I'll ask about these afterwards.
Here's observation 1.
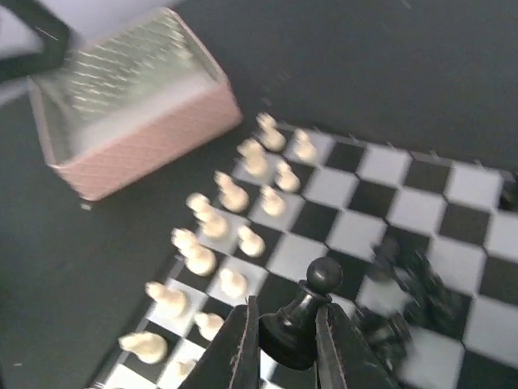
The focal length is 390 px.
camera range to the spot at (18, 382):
285 millimetres
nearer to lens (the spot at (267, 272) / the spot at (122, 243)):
The spot at (267, 272)
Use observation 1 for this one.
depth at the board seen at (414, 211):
269 millimetres
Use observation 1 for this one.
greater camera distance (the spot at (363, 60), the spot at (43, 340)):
The spot at (363, 60)
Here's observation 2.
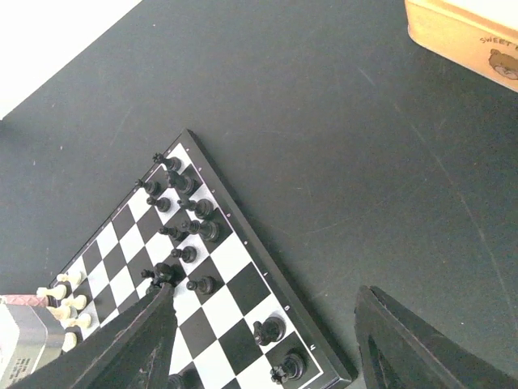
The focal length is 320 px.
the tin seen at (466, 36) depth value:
201 millimetres
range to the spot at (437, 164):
221 millimetres
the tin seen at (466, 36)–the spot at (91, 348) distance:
254 millimetres
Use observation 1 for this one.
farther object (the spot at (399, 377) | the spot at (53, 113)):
The spot at (53, 113)
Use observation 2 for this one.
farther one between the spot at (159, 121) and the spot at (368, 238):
The spot at (159, 121)
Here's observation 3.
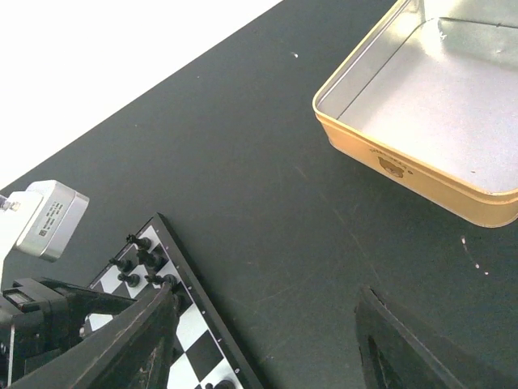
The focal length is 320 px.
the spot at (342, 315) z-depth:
258 millimetres
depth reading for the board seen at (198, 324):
300 millimetres
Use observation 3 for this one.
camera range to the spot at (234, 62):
493 millimetres
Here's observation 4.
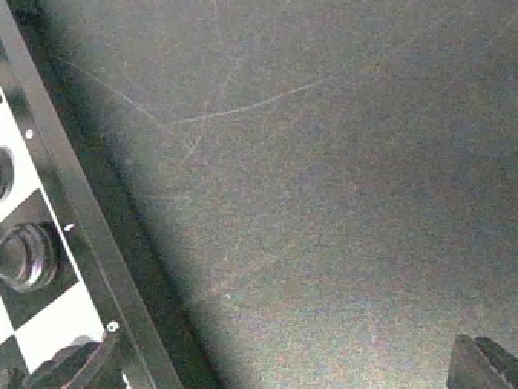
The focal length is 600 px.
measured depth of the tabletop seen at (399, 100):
141 millimetres
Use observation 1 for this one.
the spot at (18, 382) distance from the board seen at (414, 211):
307 millimetres
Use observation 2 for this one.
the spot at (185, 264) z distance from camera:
296 millimetres
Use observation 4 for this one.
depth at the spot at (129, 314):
160 millimetres
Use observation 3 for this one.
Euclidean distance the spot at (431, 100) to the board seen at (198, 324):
309 millimetres
